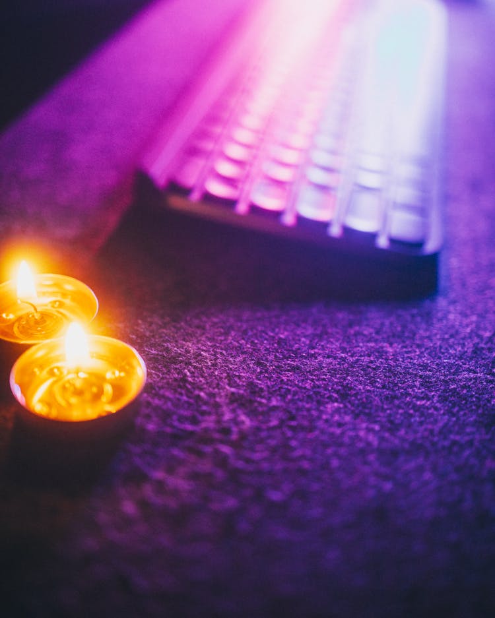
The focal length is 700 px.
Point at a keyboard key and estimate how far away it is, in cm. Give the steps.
Position in the image: (364, 211)
Endpoints: (362, 231), (367, 190)
Apparent size = √((367 − 362)² + (231 − 190)²) = 41 px
Real size ≈ 1.6 cm
Depth = focal length × real size / apparent size = 700 × 1.6 / 41 = 27.3 cm
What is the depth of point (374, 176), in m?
0.304
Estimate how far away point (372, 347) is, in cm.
22.8
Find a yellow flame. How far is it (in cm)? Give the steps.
Position in the image: (76, 346)
Endpoints: (75, 322), (77, 367)
Apparent size = √((77 − 75)² + (367 − 322)²) = 45 px
Real size ≈ 1.2 cm
Depth = focal length × real size / apparent size = 700 × 1.2 / 45 = 18.7 cm
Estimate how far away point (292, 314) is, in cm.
23.7
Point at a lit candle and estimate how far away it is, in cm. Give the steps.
Position in the image: (77, 376)
Endpoints: (10, 382), (144, 371)
Apparent size = √((144 − 10)² + (382 − 371)²) = 134 px
Real size ≈ 3.6 cm
Depth = focal length × real size / apparent size = 700 × 3.6 / 134 = 18.8 cm
